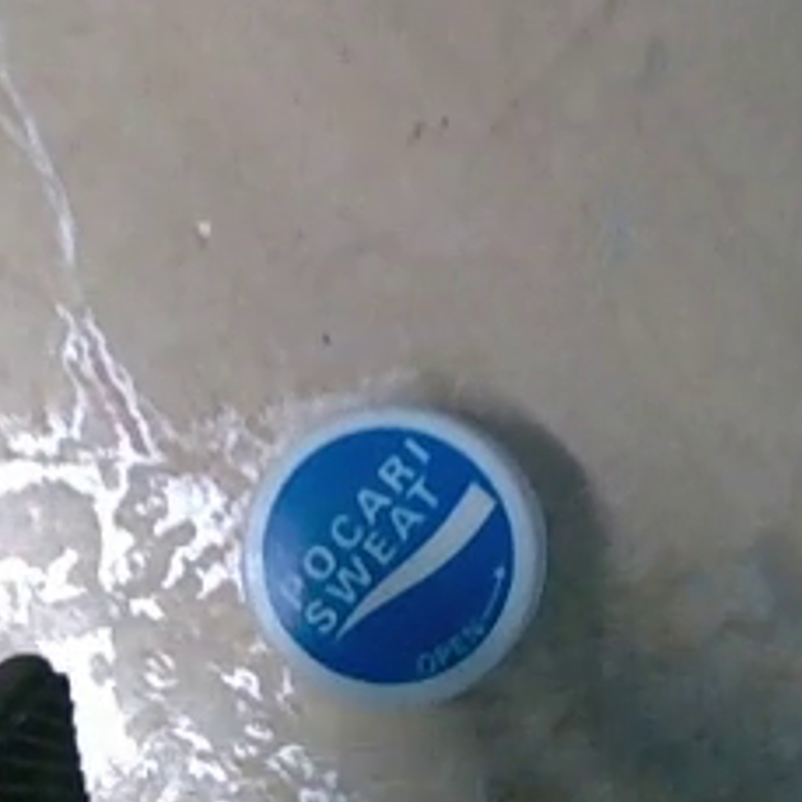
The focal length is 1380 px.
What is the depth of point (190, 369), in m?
0.15
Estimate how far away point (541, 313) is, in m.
0.15
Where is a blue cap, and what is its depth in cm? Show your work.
Pixel: (390, 572)
Opposite edges: (261, 487), (527, 620)
Apparent span = √((527 - 261)² + (620 - 487)²) = 297 px
Physical span ≈ 2.9 cm
Depth = focal length × physical span / apparent span = 1380 × 2.9 / 297 = 13.5 cm
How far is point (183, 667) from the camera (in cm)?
14.7
